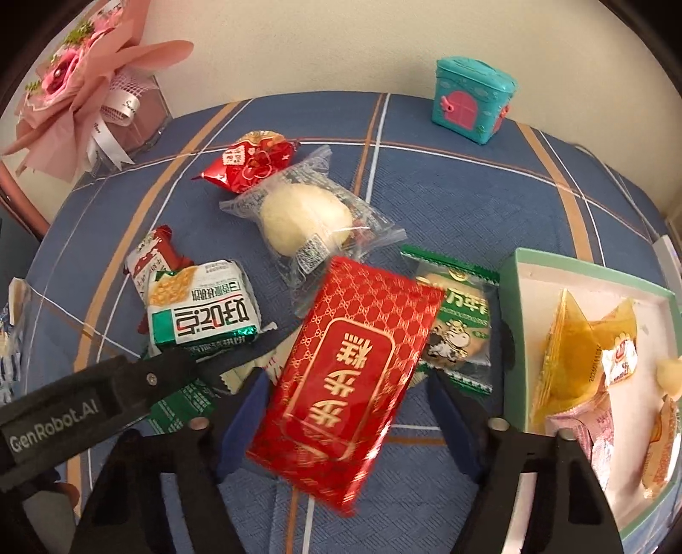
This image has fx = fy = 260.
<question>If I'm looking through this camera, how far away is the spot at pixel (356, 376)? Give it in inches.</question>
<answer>About 4.1in.</answer>
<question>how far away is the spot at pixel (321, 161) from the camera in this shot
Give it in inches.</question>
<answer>About 5.9in.</answer>
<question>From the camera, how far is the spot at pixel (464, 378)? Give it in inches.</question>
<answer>About 4.6in.</answer>
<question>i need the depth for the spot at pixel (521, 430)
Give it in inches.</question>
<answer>About 3.7in.</answer>
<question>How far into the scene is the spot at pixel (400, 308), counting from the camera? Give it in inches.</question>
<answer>About 4.4in.</answer>
